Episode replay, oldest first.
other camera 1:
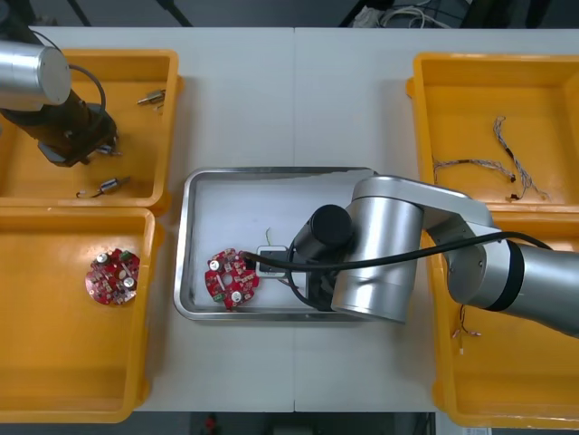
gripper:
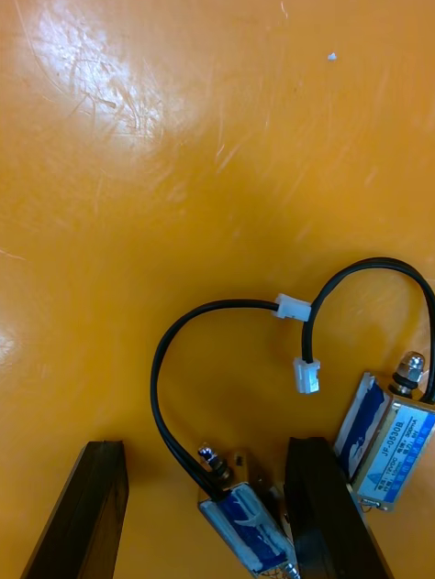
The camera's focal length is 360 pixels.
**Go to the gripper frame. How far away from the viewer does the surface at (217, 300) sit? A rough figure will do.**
4 in.

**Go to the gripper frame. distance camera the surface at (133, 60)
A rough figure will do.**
3 in.

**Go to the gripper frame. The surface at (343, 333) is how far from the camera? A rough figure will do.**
4 in.

